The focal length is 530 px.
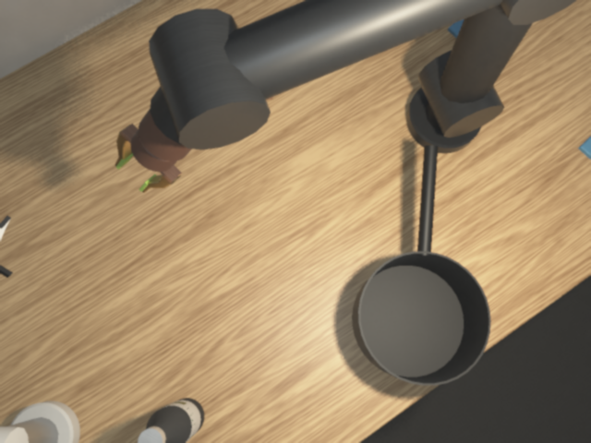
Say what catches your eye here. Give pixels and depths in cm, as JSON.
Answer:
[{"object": "bottle", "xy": [174, 423], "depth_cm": 71.5}, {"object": "pot", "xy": [422, 307], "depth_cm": 91.4}]

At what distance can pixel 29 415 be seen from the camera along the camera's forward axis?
2.756ft

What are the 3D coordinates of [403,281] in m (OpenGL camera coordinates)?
(0.187, -0.105, -0.924)

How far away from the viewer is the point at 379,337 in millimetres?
902

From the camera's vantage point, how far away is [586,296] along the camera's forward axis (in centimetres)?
155.8

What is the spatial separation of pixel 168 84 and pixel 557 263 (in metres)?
0.741

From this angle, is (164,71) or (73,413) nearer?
(164,71)

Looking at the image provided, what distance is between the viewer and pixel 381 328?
0.906 m

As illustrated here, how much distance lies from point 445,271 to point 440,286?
0.048 metres

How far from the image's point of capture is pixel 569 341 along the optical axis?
1.529m

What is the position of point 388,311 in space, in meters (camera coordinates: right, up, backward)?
(0.159, -0.154, -0.912)

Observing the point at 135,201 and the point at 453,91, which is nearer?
the point at 453,91

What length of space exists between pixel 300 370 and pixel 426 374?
210 millimetres

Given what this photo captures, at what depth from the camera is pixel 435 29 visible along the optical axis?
0.562m

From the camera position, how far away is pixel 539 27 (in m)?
1.045

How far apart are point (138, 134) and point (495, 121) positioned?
0.673 metres

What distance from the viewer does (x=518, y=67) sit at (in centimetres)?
102.4

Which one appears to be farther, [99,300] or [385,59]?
[385,59]
